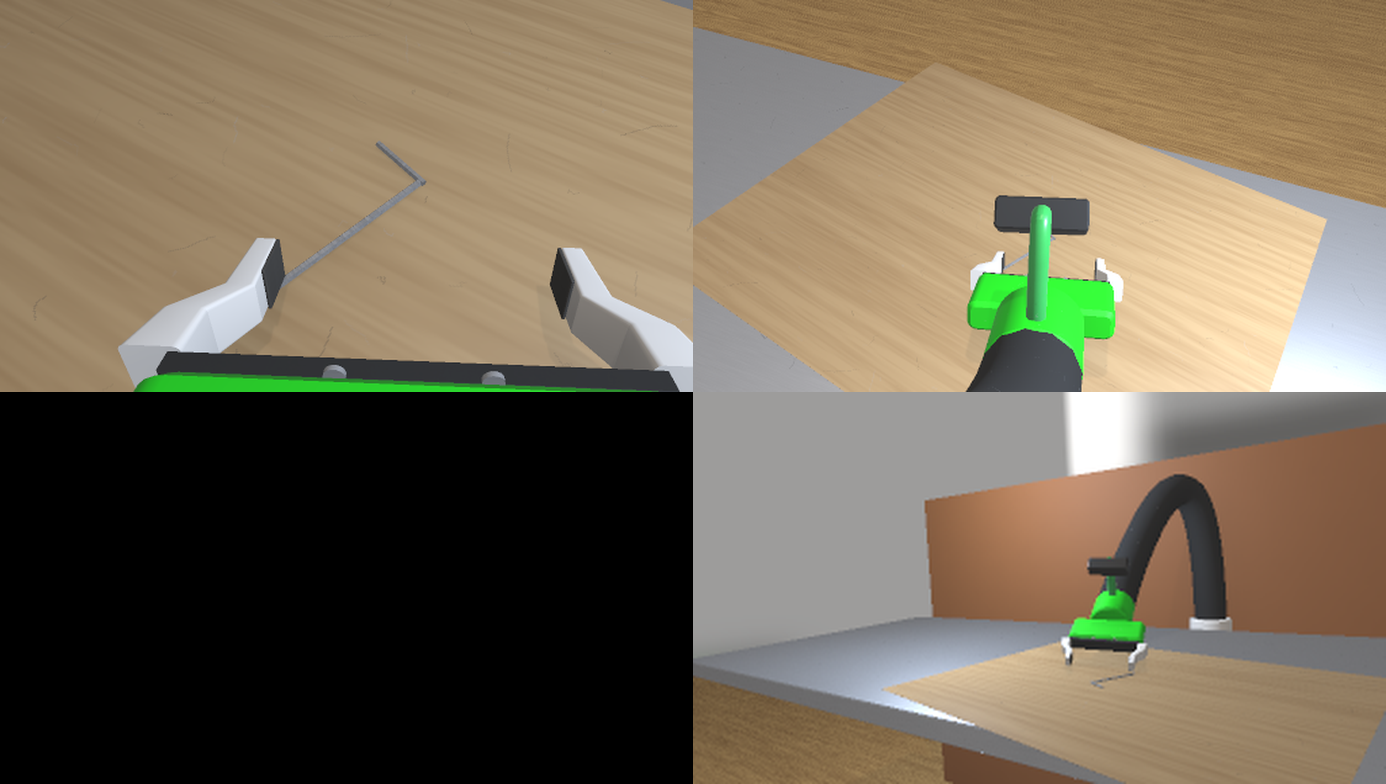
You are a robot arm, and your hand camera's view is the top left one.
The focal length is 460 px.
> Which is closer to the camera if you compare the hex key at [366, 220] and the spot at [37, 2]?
The hex key at [366, 220]
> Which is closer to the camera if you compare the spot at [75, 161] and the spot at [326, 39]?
The spot at [75, 161]
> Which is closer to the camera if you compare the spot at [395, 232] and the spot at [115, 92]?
The spot at [395, 232]
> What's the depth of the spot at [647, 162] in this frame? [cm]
18.3 cm
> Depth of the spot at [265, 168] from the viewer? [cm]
19.2 cm
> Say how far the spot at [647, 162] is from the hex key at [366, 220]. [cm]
12.6 cm
